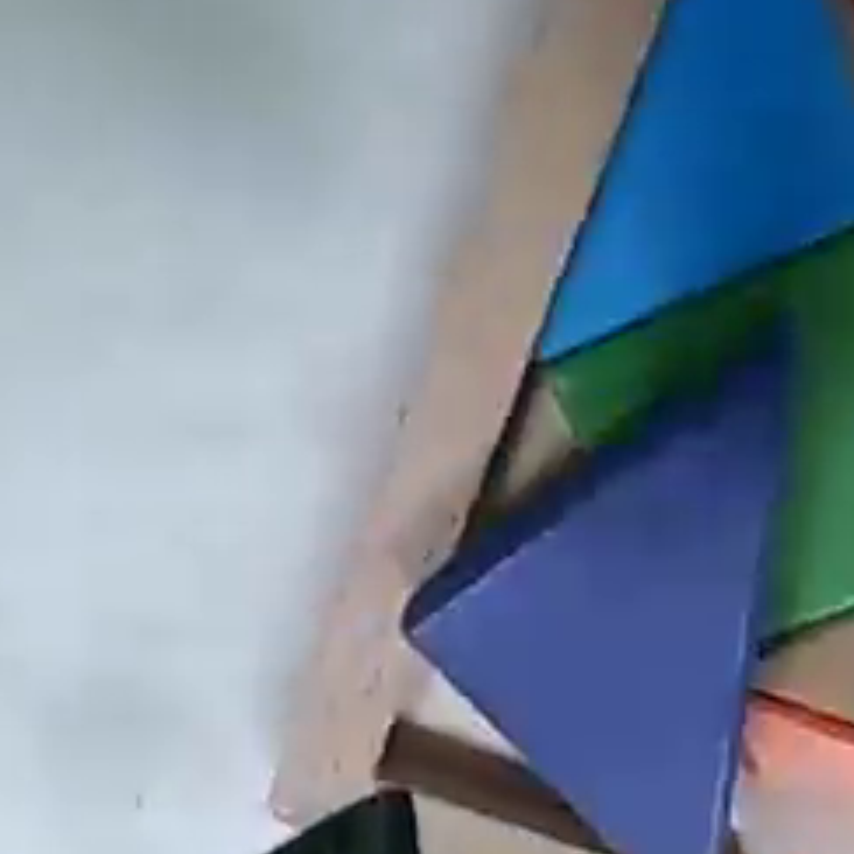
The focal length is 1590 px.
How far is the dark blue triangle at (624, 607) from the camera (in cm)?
17.1
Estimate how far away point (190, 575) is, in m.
0.179
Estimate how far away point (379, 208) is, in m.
0.160
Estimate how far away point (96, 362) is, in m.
0.166
